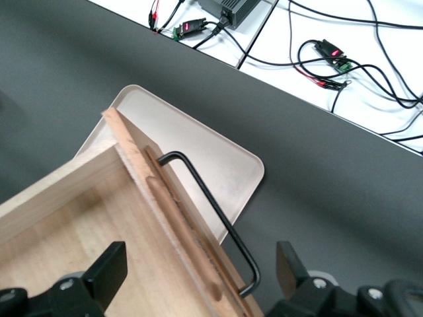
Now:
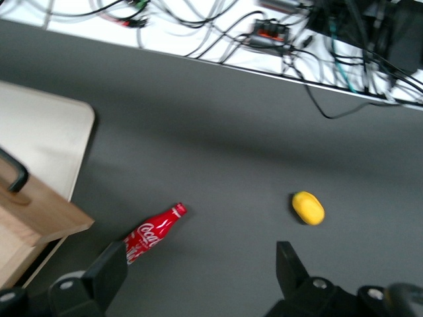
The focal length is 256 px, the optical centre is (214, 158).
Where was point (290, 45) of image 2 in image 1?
out of view
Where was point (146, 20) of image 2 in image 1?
[345, 84]
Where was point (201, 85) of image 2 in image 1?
[393, 173]
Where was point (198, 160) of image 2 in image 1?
[367, 262]
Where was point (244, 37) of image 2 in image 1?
out of view
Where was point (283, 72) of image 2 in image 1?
out of view
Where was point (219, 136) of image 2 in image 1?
[402, 241]
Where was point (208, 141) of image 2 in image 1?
[385, 243]
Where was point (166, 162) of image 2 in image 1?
[327, 250]
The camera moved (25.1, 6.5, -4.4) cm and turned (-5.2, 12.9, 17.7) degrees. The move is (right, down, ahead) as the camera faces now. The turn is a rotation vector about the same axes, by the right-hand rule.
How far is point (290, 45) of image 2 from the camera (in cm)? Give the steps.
In image 1: out of view, so can't triangulate
Estimated depth: about 62.7 cm
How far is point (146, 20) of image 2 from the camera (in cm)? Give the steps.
In image 1: (345, 84)
Lens distortion: small
Corrected for the turn = (345, 84) rotated by (5.2, -12.9, -17.7) degrees = (253, 38)
Parallax in x = 253 - 146 = 107 px
Pixels from centre = 253 - 214 = 39 px
Depth = (focal length * move right - pixels from centre * move ahead) / parallax = (256 * 25.1 - 39 * (-4.4)) / 107 = (6425.6 - (-171.6)) / 107 = 6597.2 / 107 = 61.7 cm
